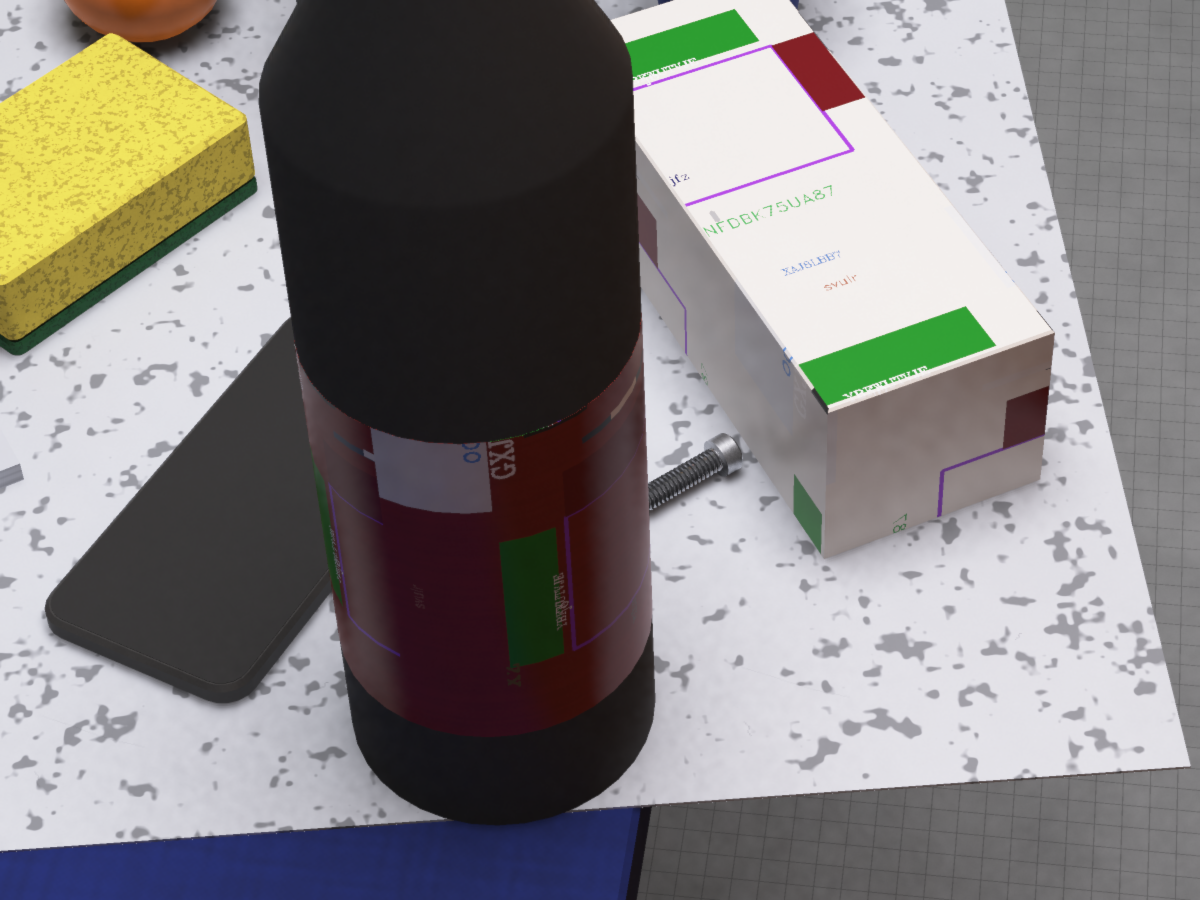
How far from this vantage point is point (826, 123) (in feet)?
3.16

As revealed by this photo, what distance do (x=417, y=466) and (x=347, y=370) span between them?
31mm

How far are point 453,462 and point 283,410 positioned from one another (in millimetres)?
221

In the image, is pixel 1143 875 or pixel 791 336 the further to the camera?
pixel 1143 875

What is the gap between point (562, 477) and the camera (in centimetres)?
76.7

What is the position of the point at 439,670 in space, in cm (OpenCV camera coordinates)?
(-4.2, 5.8, 81.4)

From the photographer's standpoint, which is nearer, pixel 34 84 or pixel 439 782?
pixel 439 782

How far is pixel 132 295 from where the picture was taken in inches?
39.92

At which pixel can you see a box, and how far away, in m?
(825, 278), 0.914 m

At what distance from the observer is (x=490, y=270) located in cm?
70.8

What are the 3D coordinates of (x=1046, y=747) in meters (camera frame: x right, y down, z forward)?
(0.127, 0.084, 0.872)

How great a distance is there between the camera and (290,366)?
97.7 centimetres

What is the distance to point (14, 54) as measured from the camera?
3.617 ft

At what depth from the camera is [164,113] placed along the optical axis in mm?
1024

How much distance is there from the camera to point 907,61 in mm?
1082

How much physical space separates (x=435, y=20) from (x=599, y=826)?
0.27m

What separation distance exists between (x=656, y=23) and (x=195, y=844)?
0.31 meters

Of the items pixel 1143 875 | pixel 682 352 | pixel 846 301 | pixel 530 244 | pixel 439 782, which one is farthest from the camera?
pixel 1143 875
